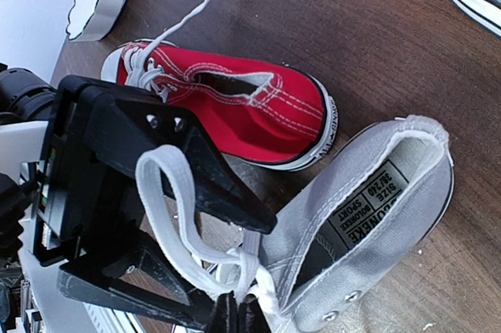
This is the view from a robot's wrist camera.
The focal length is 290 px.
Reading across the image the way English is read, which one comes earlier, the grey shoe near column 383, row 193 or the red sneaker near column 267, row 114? The red sneaker.
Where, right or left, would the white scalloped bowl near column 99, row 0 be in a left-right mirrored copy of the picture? Right.
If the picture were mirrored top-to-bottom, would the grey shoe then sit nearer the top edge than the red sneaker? Yes.
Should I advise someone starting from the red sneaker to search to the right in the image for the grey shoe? Yes.
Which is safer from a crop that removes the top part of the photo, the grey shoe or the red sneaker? The grey shoe.
